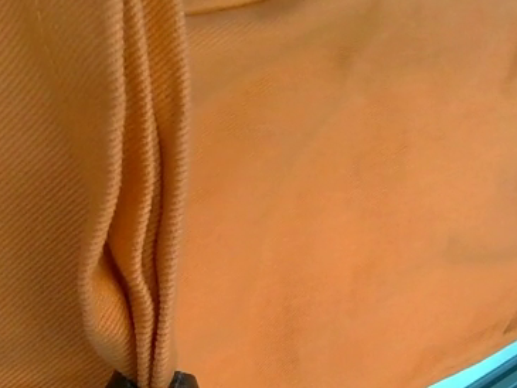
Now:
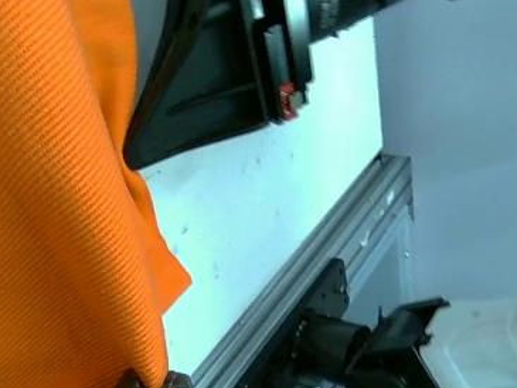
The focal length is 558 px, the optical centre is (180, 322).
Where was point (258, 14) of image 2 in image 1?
out of view
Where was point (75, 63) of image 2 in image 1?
moved
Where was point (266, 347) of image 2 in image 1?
out of view
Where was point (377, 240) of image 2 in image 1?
out of view
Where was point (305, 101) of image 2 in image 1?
out of view
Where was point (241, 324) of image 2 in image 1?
out of view
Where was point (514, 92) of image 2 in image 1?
out of view
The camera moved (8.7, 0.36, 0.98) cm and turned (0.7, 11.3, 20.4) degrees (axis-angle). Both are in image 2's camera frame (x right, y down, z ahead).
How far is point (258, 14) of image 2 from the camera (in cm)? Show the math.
In image 1: out of view, so can't triangulate
Depth by eye ≈ 26.1 cm
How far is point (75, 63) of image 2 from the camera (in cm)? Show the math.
In image 1: it moved, so can't triangulate
Depth by eye ≈ 11.6 cm
